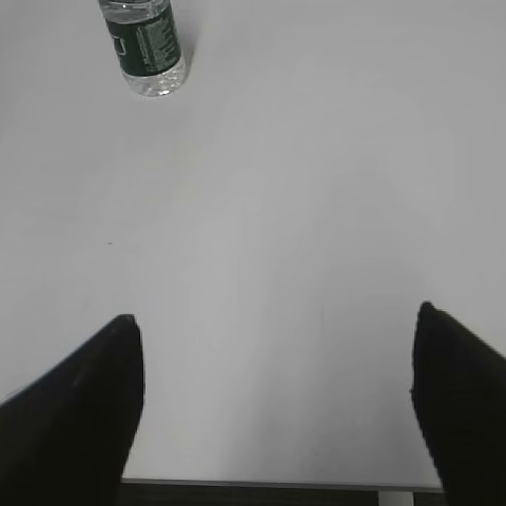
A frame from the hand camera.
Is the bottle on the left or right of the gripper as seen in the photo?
left
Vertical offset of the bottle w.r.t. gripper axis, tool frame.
up 0.05 meters
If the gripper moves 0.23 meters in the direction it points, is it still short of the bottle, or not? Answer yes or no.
yes
